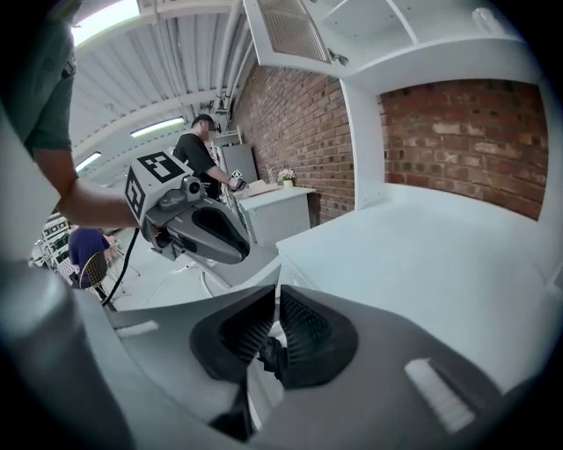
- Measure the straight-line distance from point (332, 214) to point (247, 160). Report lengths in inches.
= 70.9
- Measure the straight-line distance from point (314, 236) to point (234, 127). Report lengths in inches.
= 145.1
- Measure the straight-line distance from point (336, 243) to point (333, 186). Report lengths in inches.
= 28.3
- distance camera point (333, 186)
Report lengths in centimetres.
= 93.0
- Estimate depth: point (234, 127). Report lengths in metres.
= 2.860
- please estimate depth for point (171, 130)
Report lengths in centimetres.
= 273.0
